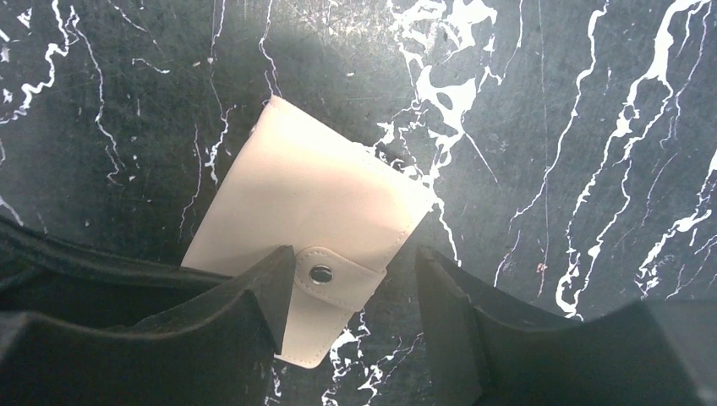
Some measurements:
Question: Figure out whether the spot at pixel [327, 158] or the spot at pixel [298, 337] is nearer the camera.
Answer: spot at pixel [327, 158]

Question: the depth at the spot at pixel [445, 172], in centimetres? Digits only.
Answer: 17.3

Question: Estimate the camera's range to the spot at pixel [237, 77]. Give it in centimetres. Digits only.
Answer: 14.4

Question: Distance between the spot at pixel [237, 77] and the spot at pixel [58, 129] please
Give it in centimetres. Digits only.
Answer: 7.2

Question: Check whether the distance from the camera to the spot at pixel [404, 131] exceeds 30cm.
Answer: no

Question: camera to the spot at pixel [58, 129] distance pls
Give it in centimetres. Digits only.
Answer: 14.1

